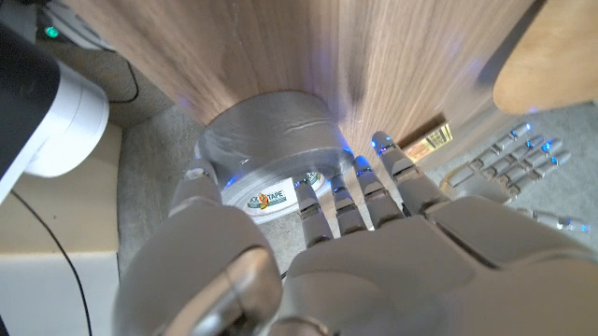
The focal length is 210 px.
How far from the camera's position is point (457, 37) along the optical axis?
0.18 m

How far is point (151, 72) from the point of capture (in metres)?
0.10

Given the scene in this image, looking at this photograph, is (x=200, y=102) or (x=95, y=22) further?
(x=200, y=102)

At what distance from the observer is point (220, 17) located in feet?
0.29

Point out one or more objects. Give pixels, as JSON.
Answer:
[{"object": "tape", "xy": [271, 126]}]

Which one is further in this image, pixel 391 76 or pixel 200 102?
pixel 391 76

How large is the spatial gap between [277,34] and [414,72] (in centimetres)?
14.7

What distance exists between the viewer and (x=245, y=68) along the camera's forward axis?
0.377 feet

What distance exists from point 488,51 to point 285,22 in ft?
0.80

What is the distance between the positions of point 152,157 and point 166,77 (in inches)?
48.50

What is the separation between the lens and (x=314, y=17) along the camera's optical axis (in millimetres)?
108

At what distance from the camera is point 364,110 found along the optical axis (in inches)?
8.33

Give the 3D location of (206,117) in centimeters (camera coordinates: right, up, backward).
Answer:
(-5.5, 3.3, -12.2)

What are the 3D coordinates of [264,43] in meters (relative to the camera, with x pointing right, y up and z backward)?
(-0.018, 0.065, -0.108)

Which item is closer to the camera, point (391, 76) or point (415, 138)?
point (391, 76)

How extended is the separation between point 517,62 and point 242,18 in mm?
292

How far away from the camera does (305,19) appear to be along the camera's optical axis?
0.11 meters

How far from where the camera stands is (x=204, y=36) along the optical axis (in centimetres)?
9.3
